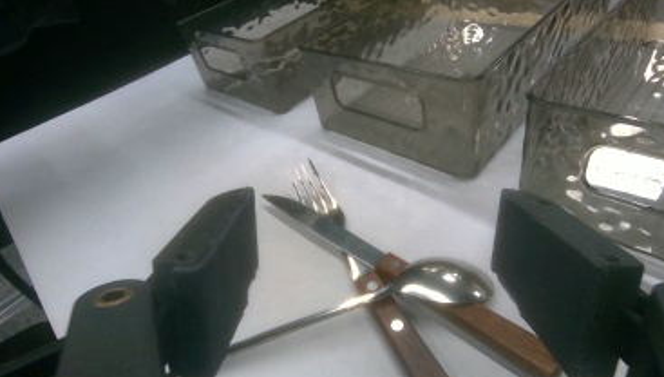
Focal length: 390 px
the spoon seen at x=449, y=283 distance to camera:
19.7 centimetres.
the wooden-handled knife seen at x=346, y=236 distance to camera:
24.3 centimetres.
the spot at x=413, y=234 distance to camera:
24.3 centimetres.
